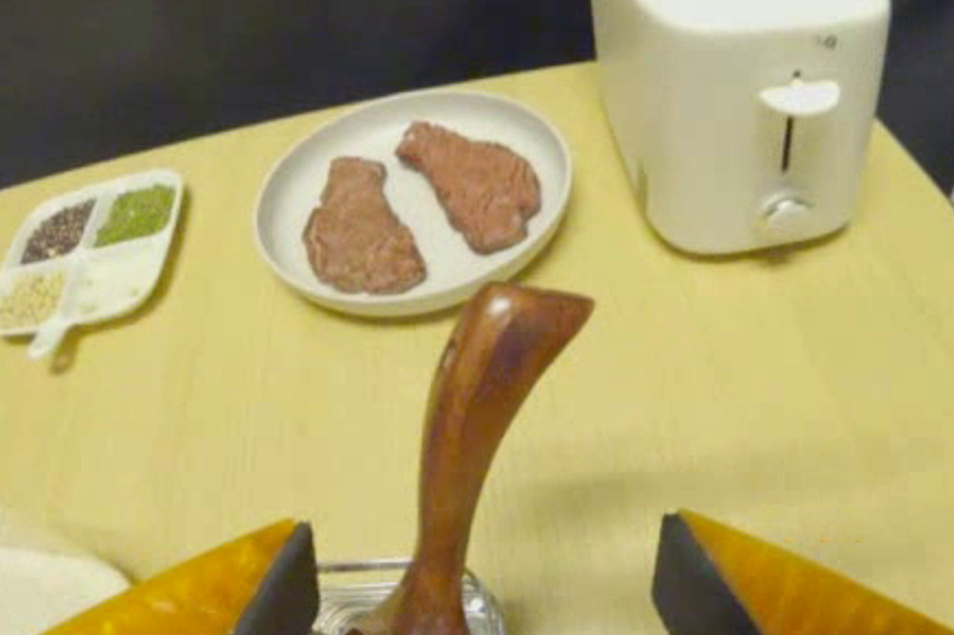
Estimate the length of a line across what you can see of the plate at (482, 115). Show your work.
Real size ≈ 20.6 cm
Edges: (257, 243), (570, 165)
Apparent size = √((570 - 257)² + (243 - 165)²) = 323 px
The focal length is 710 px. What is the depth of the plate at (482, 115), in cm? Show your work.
Depth = focal length × real size / apparent size = 710 × 20.6 / 323 = 45.3 cm
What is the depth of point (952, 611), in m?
0.211
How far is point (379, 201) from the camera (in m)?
0.453
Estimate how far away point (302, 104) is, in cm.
65.8
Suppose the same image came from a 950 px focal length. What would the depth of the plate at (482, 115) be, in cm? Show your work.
Depth = focal length × real size / apparent size = 950 × 20.6 / 323 = 60.6 cm
